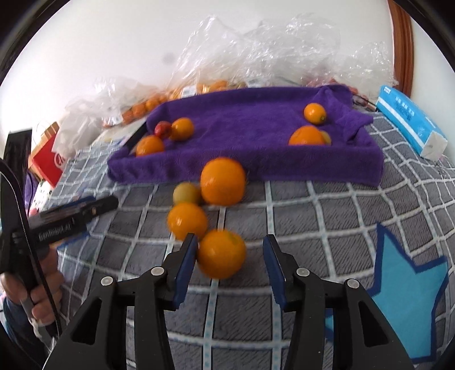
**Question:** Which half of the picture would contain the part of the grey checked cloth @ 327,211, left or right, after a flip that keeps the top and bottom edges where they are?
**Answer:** left

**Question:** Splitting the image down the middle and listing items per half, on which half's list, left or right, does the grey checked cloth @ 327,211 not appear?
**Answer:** left

